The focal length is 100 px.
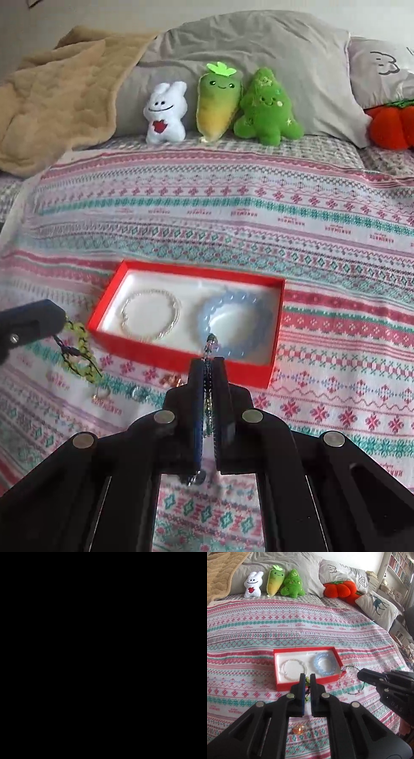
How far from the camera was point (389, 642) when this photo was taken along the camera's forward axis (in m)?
0.47

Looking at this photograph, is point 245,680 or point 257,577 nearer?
point 245,680

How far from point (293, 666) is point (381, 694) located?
202mm

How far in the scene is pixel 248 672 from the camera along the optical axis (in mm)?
214

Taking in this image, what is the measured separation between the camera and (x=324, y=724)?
19.7 cm

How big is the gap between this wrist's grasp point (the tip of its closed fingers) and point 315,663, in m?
0.13

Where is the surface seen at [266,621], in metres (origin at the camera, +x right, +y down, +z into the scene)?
(-0.178, -0.137, 0.350)

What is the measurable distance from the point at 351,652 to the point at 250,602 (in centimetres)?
50.3

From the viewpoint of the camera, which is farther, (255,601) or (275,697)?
(255,601)

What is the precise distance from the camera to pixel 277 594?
52.8 centimetres

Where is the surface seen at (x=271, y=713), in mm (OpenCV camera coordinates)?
(-30, 46, 63)

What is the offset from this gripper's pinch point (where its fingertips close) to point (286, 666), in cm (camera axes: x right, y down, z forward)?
(-5.4, -0.3, 10.4)

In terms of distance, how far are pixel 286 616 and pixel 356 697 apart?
0.41 m

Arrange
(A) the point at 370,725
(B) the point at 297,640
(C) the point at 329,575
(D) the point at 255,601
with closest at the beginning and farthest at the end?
(A) the point at 370,725
(B) the point at 297,640
(D) the point at 255,601
(C) the point at 329,575

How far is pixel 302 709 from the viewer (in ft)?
0.23

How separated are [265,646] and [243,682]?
127 mm

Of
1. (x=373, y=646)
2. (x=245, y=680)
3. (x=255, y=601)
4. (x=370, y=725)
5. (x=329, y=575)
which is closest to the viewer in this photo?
(x=370, y=725)

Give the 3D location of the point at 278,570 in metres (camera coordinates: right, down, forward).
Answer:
(-0.194, -0.520, 0.409)

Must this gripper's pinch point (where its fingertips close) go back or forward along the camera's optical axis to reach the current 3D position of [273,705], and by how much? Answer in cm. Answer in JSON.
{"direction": "back", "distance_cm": 6.2}

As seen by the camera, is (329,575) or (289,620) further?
(329,575)

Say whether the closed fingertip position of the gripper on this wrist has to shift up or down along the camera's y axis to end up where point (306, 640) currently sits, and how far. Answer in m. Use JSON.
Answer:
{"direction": "up", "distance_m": 0.081}

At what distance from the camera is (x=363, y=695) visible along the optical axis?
27.1cm

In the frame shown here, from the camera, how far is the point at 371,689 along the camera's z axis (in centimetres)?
29.1

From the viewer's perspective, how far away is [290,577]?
46.0cm

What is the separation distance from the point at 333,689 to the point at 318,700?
20.9cm

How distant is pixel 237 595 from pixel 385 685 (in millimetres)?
808

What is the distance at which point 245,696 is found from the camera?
176 mm
